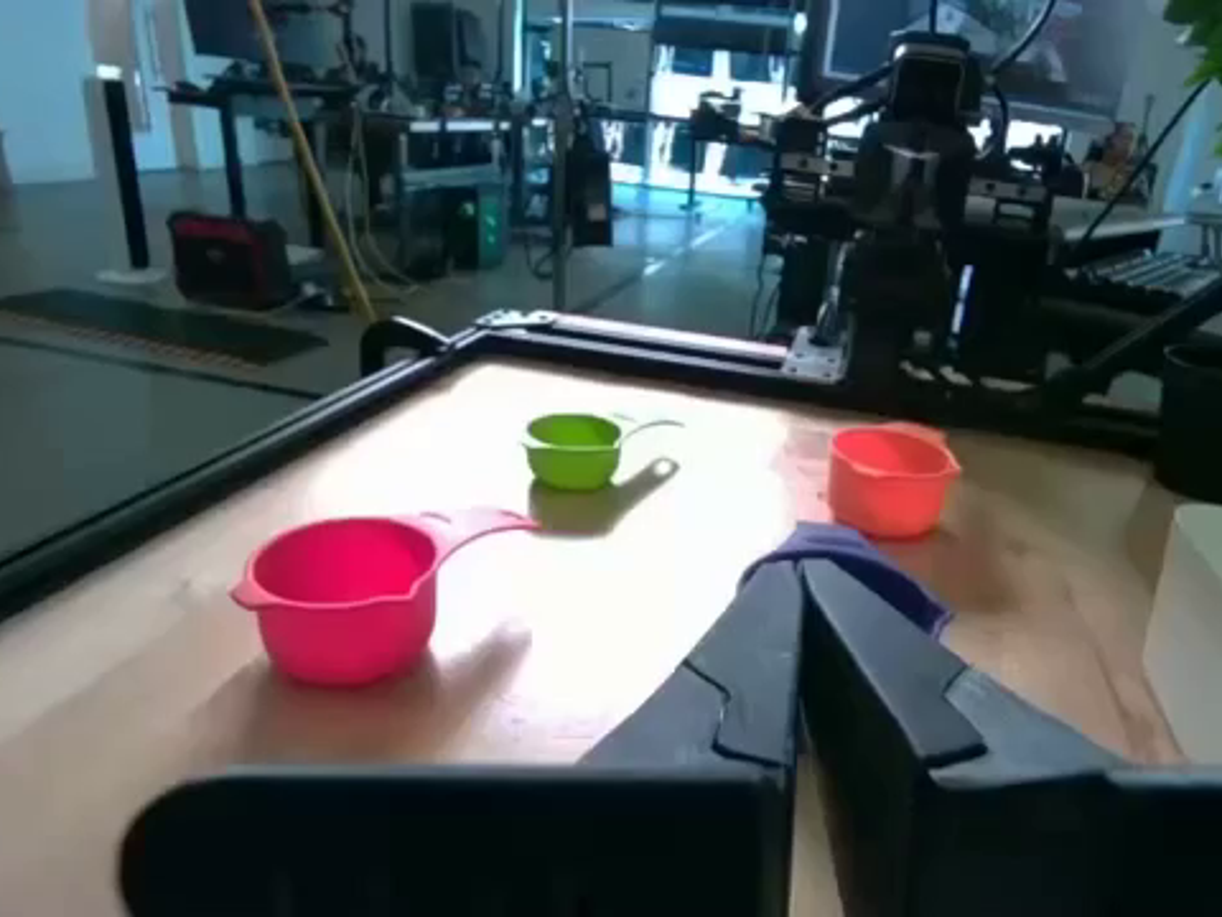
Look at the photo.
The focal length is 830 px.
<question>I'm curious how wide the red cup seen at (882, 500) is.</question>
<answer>In reality, the red cup seen at (882, 500) is 0.079 m wide.</answer>
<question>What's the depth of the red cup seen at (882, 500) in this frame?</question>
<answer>In this image, the depth of the red cup seen at (882, 500) is roughly 0.523 m.</answer>
